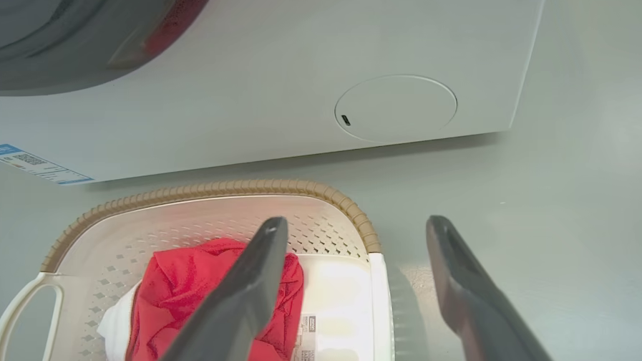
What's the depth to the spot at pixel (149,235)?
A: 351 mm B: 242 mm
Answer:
A
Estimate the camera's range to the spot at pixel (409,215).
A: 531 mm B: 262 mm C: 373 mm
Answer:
C
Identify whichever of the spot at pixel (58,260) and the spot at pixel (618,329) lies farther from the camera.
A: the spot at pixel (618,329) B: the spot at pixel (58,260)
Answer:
B
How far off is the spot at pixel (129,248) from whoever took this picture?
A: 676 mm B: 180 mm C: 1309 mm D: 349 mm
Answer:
D
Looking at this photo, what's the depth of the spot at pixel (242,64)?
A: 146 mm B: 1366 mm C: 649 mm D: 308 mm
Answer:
D
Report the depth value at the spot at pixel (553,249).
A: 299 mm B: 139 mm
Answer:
A
